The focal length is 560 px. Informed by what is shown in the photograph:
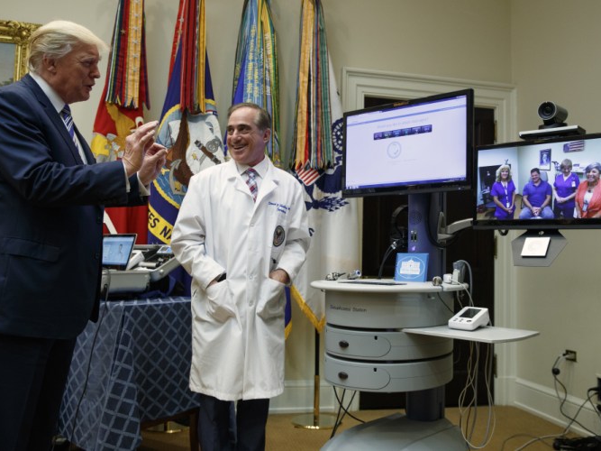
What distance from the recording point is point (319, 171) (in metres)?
3.27

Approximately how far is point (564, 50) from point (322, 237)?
1876mm

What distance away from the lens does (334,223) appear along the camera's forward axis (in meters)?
3.27

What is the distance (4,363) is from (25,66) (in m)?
2.33

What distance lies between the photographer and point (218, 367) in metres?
1.99

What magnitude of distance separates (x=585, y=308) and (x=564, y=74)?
141 cm

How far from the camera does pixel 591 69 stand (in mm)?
3200

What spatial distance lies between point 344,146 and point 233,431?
1.26m

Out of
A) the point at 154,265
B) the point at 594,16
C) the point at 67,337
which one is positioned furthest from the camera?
the point at 594,16

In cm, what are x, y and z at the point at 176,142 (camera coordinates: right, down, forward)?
(-69, -46, 308)

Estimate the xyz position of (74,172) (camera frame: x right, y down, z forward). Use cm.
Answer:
(-53, -12, 131)

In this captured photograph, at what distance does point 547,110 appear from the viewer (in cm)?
231

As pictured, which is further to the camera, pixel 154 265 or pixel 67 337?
pixel 154 265

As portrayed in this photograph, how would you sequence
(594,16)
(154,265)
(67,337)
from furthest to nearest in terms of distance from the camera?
(594,16)
(154,265)
(67,337)

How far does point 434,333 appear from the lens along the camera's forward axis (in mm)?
1853

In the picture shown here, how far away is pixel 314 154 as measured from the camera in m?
3.20

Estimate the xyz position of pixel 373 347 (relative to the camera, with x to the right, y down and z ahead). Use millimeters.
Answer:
(255, 426, 1951)

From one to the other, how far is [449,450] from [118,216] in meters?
2.00

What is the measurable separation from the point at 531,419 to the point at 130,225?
2.63 m

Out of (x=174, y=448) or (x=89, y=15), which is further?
(x=89, y=15)

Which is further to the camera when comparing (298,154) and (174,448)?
(298,154)

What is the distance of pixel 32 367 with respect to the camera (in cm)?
134

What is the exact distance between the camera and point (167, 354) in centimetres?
227
